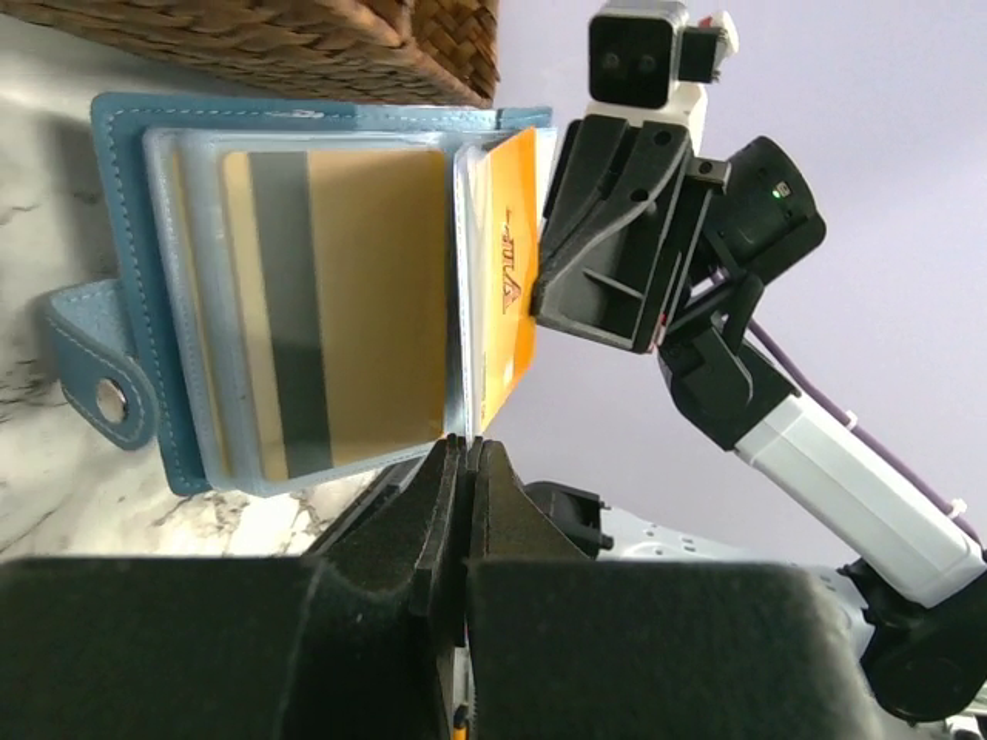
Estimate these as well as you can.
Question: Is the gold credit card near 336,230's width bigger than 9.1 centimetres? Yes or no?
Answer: No.

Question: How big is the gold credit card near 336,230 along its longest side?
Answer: 7.7 centimetres.

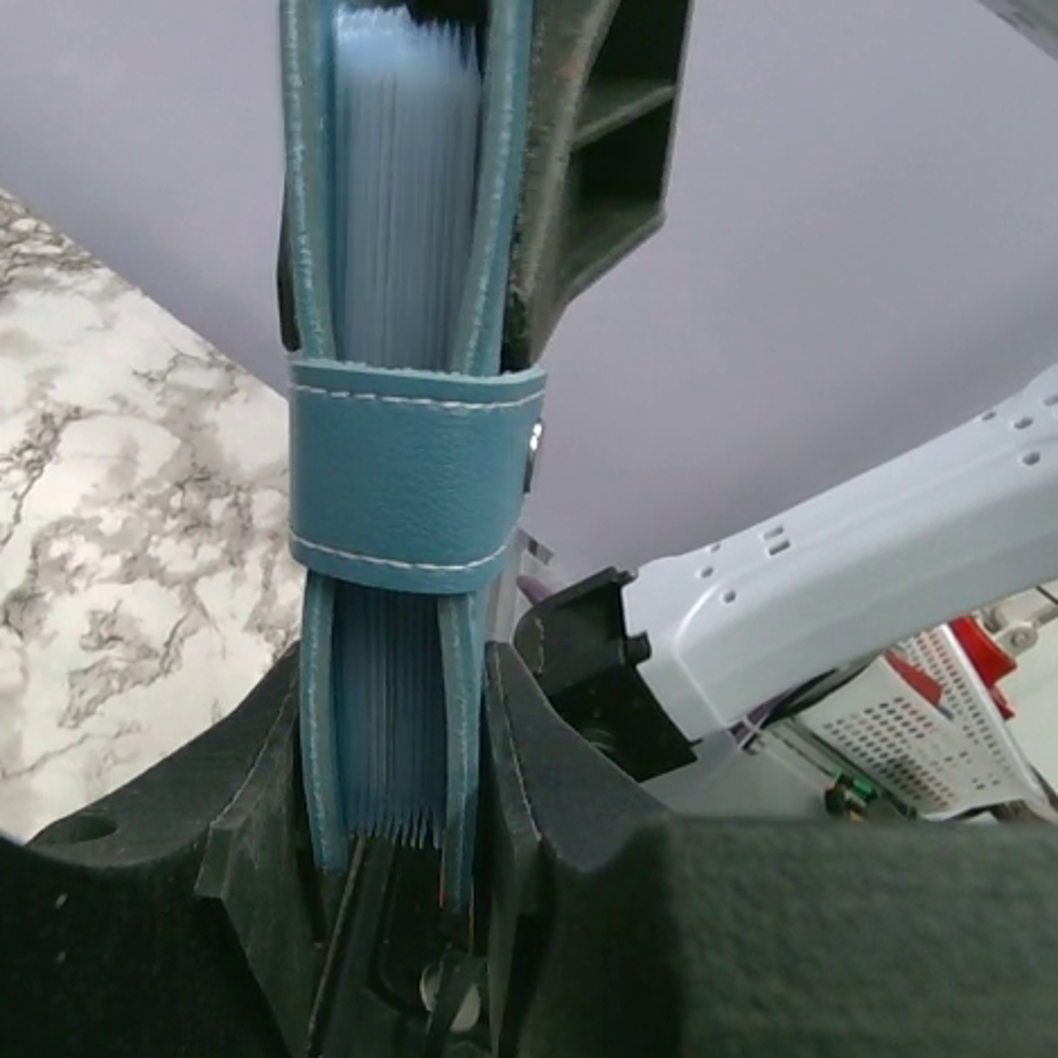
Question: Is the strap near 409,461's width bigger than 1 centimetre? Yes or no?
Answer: Yes.

